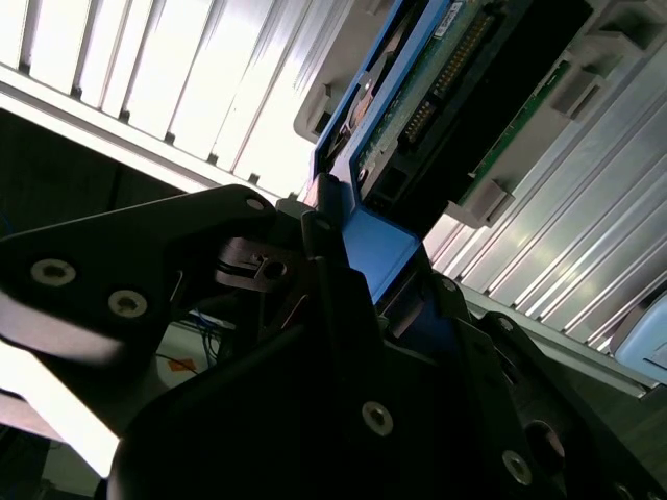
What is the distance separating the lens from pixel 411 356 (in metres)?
0.092

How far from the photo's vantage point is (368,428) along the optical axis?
0.208 ft

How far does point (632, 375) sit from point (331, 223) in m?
0.583

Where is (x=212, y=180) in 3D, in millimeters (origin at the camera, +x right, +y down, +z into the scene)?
(-112, -62, 381)

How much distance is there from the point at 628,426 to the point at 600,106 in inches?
87.28

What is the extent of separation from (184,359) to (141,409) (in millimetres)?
1479

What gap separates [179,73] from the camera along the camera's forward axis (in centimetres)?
33.3

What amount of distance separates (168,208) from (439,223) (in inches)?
13.51

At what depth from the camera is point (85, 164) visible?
1.197m

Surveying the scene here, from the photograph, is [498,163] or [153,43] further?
[498,163]

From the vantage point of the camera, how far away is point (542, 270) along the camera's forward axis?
0.439 m

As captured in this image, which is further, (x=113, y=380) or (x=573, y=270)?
(x=573, y=270)

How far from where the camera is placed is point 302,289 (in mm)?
96

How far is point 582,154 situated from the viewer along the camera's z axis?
0.374m

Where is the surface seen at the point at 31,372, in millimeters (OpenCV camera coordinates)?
(-49, 20, 67)

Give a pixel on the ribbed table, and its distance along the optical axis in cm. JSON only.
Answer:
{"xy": [157, 94], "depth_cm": 34.0}

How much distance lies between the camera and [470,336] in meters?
0.098

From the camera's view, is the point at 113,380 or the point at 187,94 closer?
the point at 113,380
